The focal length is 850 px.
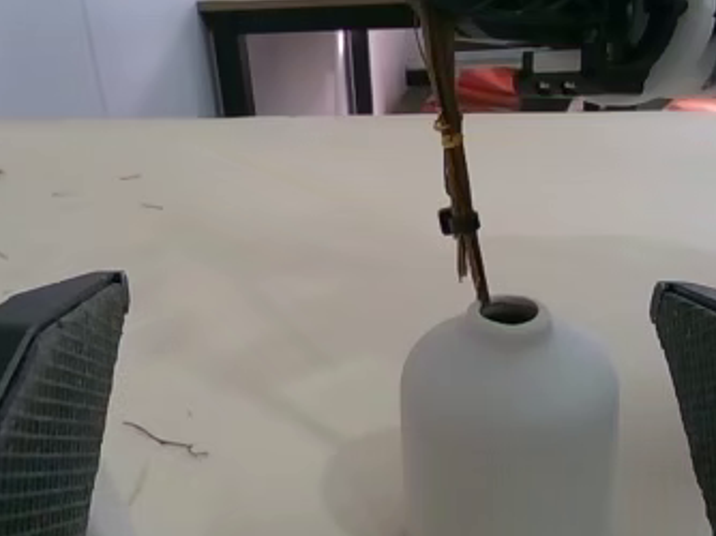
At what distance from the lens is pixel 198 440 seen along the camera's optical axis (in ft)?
1.23

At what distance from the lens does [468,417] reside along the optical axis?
0.846ft

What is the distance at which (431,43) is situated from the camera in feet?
0.81

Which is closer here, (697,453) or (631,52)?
(697,453)

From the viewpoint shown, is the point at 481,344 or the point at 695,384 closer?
the point at 695,384

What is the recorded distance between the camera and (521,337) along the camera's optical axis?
10.19 inches

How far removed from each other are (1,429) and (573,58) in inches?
10.10

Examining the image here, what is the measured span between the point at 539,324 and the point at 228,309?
25.5cm

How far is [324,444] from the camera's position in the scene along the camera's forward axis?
367 mm

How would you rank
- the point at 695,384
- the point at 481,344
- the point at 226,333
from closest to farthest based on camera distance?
1. the point at 695,384
2. the point at 481,344
3. the point at 226,333

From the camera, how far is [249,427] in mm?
382

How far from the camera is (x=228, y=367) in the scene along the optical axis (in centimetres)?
42.9

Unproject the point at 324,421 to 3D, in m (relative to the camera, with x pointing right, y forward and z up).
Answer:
(-0.016, 0.384, -0.068)

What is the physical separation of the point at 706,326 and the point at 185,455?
0.30 meters

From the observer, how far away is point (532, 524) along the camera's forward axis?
26.2 cm

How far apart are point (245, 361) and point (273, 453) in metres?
0.08

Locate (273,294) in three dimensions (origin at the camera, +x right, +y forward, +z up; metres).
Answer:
(-0.050, 0.493, -0.015)

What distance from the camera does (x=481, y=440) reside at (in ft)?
0.84

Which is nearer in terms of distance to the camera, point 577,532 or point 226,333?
point 577,532

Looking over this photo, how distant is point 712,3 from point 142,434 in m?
0.29

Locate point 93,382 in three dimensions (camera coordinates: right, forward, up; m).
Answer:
(-0.028, 0.091, -0.012)

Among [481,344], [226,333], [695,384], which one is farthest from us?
[226,333]
